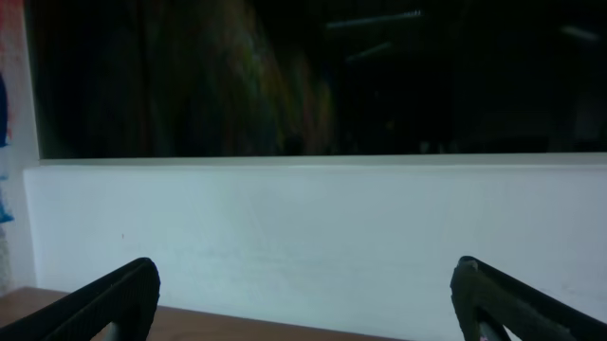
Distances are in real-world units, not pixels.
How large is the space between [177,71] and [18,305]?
30.11 inches

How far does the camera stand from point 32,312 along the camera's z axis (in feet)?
2.600

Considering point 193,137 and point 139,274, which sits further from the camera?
point 193,137

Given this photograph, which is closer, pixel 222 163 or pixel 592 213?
pixel 592 213

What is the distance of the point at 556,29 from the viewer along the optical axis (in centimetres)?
57.8

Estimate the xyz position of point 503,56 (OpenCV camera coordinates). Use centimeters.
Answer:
(40.2, -22.5, 60.5)

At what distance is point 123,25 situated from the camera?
0.830m

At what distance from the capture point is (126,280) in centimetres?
7.9

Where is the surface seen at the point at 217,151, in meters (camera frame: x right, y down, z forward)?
(-0.213, -0.047, 0.791)

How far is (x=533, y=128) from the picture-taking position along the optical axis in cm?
60.2

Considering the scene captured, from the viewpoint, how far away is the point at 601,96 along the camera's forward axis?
0.570 metres

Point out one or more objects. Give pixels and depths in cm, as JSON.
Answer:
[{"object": "dark pane", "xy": [284, 77], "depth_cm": 72.7}, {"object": "white wall", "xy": [313, 236], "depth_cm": 67.1}]

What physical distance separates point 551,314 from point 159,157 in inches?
35.16

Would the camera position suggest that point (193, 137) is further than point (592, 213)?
Yes

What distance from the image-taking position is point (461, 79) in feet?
2.062

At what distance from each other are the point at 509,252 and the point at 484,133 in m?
0.237

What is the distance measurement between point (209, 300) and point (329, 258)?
33.3 cm

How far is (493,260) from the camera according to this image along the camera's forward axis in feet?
1.900
